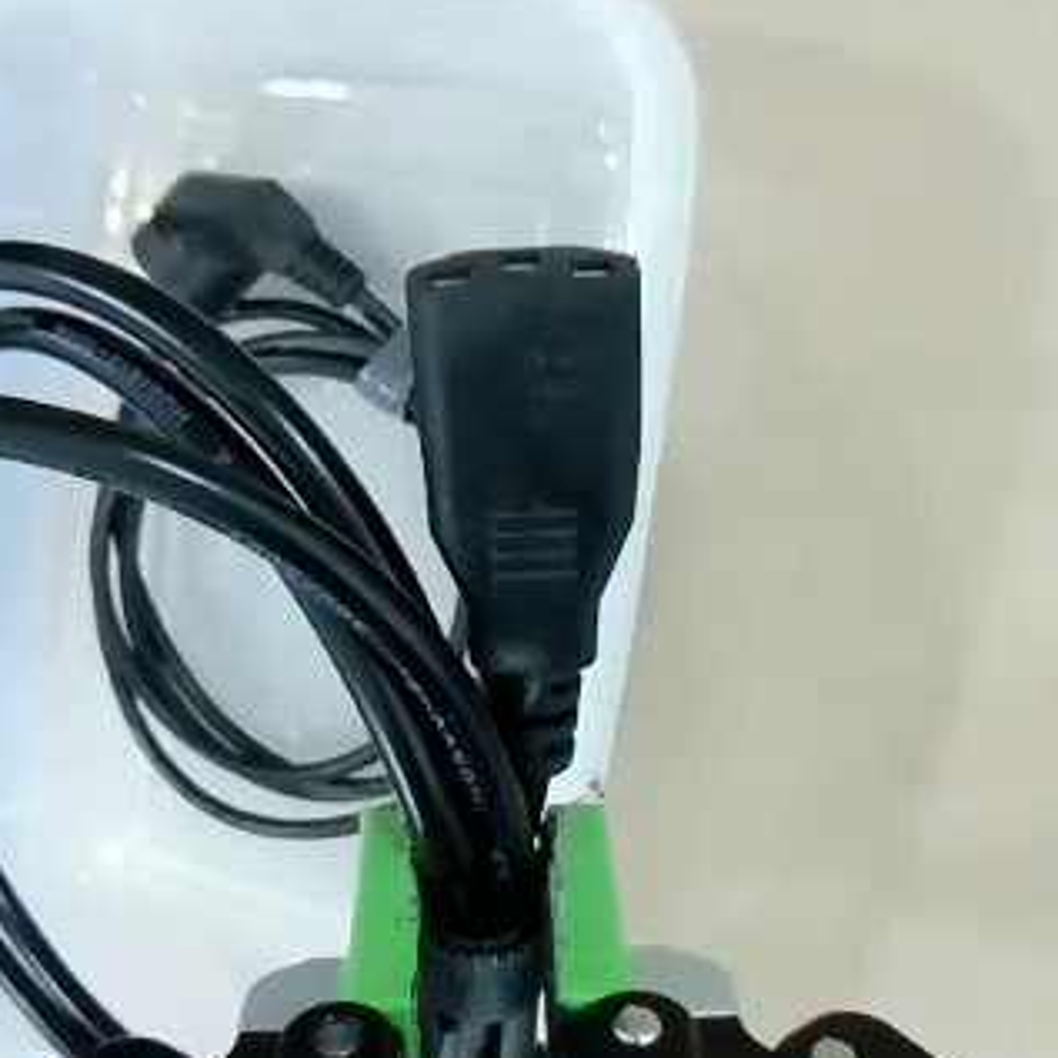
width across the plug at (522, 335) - 2.0 cm
